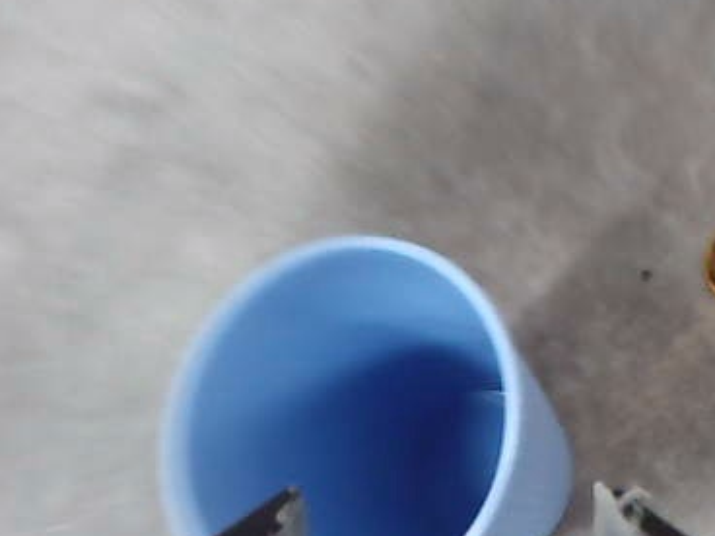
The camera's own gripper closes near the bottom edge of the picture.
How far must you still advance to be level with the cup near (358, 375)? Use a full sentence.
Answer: In the pointing direction, the distance still to close between the jaws and the cup near (358, 375) is 10.9 cm.
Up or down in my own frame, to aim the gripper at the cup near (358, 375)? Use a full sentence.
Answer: To aim directly at the cup near (358, 375), the end effector must shift, in its own frame, down.
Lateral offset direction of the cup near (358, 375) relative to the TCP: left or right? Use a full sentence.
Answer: Relative to the gripper, the cup near (358, 375) is on the left.
